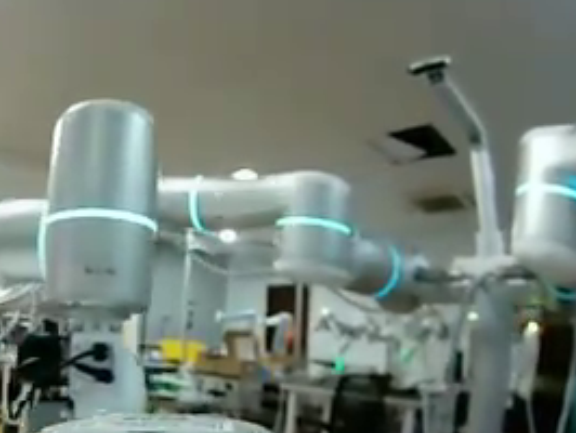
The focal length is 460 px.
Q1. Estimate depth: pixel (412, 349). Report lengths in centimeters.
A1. approximately 324.8 centimeters

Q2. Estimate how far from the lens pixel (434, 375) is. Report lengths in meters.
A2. approximately 3.959 meters

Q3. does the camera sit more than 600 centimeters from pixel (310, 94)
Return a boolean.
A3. false

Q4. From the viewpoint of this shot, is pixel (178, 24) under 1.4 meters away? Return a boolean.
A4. false

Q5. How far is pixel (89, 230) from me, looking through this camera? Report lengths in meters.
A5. approximately 0.338 meters

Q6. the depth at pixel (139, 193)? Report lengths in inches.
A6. approximately 14.8 inches

